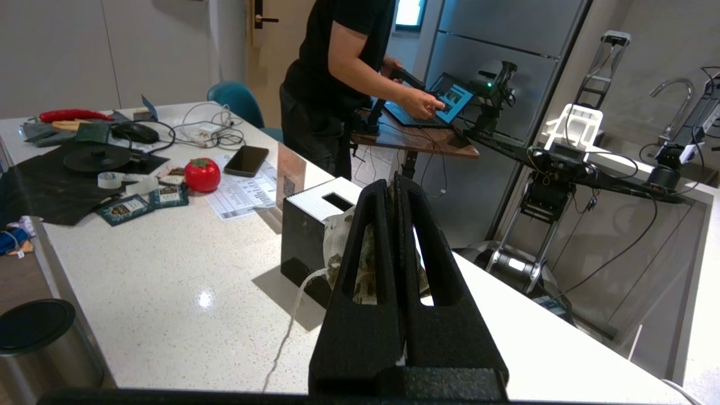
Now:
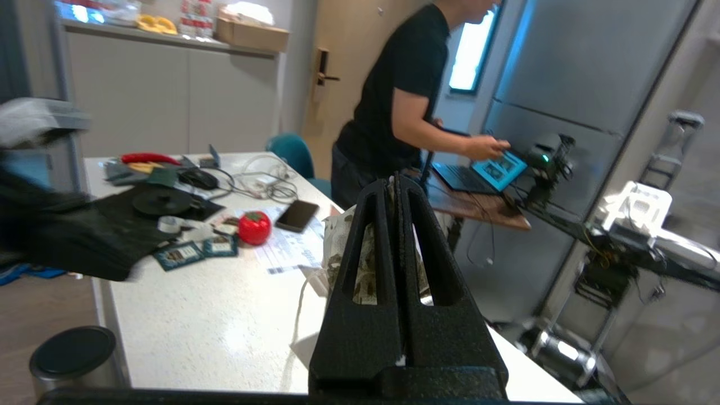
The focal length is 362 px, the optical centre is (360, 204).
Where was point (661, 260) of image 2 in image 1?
[593, 172]
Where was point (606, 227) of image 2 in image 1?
[547, 148]
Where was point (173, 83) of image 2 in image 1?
[89, 33]
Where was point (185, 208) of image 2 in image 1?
[124, 163]
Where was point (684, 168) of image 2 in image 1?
[613, 84]
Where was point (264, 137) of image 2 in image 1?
[204, 87]
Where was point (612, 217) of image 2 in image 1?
[552, 138]
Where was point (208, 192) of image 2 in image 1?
[148, 145]
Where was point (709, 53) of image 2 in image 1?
out of view
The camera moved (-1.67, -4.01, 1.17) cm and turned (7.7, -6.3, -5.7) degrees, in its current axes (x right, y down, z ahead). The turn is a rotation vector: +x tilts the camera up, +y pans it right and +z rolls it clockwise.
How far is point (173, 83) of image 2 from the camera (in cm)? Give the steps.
Match in image 1: (89, 33)
Lens distortion: small
Without the rotation = (89, 33) rotated by (-7.7, 6.3, 5.7) degrees = (172, 78)
Parallax in y = 78 - 83 = -5 px, too small to triangulate
Estimated depth: about 199.7 cm
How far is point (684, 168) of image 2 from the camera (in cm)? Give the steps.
Match in image 1: (613, 84)
Lens distortion: too large to triangulate
Estimated depth: about 169.0 cm
